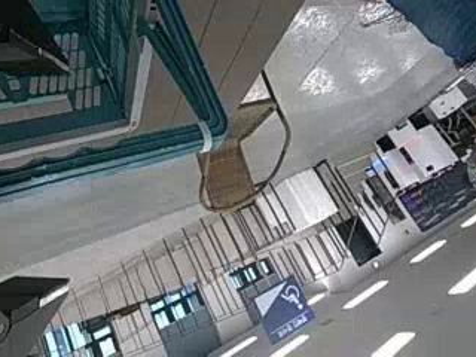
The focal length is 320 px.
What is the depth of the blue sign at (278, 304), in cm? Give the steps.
Real span ≈ 51.6 cm
Edge pixels: (269, 289), (295, 330)
Apparent span = sqrt((295 - 269)^2 + (330 - 289)^2) = 49 px
Depth = focal length * real span / apparent span = 320 * 51.6 / 49 = 337.0 cm
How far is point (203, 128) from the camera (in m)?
0.17
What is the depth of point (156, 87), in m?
0.55
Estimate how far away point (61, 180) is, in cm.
14.1
